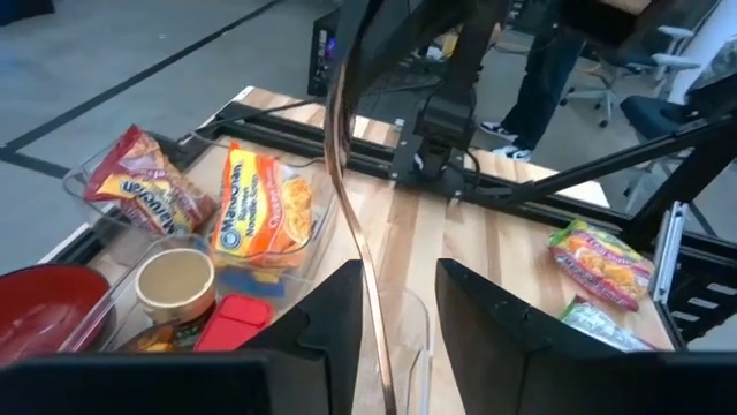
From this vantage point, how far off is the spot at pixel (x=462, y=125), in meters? 0.536 meters
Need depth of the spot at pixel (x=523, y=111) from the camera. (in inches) 94.8 inches
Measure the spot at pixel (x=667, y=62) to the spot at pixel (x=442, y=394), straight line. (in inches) 111.1 inches
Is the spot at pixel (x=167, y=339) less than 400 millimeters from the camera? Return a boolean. True
